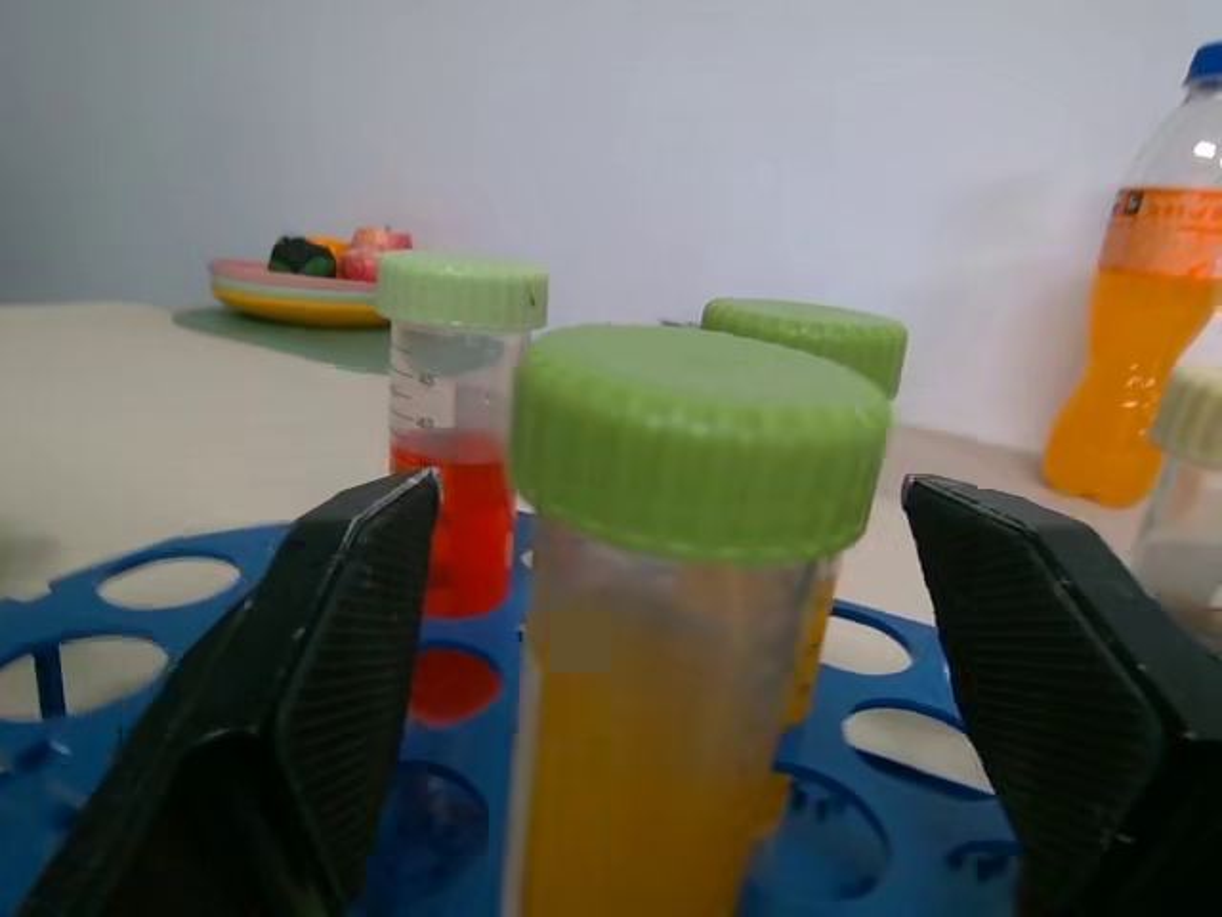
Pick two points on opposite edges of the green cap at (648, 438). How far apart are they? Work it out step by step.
Physical size ≈ 2.9 cm
Edge pixels: (514, 418), (876, 473)
Apparent size = √((876 - 514)² + (473 - 418)²) = 366 px
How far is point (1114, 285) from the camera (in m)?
0.416
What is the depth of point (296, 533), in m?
0.072
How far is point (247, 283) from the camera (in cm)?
64.1
